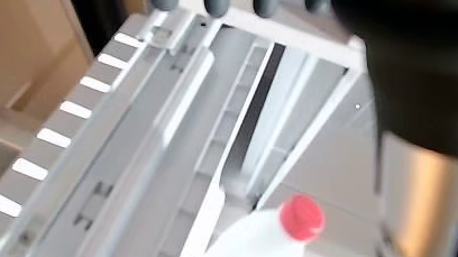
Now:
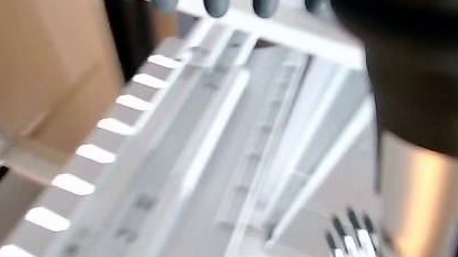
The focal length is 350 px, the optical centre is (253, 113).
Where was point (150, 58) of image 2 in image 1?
[116, 36]
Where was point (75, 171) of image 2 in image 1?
[33, 154]
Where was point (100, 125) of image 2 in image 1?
[62, 106]
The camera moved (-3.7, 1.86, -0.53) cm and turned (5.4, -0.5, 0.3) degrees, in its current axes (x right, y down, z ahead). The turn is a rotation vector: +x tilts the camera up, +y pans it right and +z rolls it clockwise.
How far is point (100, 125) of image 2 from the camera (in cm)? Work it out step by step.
Match in image 1: (62, 106)
Lens distortion: small
With the camera's turn undone = (62, 106) rotated by (-5.4, 0.5, -0.3) degrees = (65, 140)
Shift in x = 65 - 100 = -35 px
Pixels from centre = 65 - 253 = -188 px
Depth = (focal length * move right - pixels from centre * move ahead) / shift = (350 * (-3.7) - (-188) * (-0.53)) / (-35) = (-1295 - 99.64) / (-35) = -1394.64 / (-35) = 39.8 cm
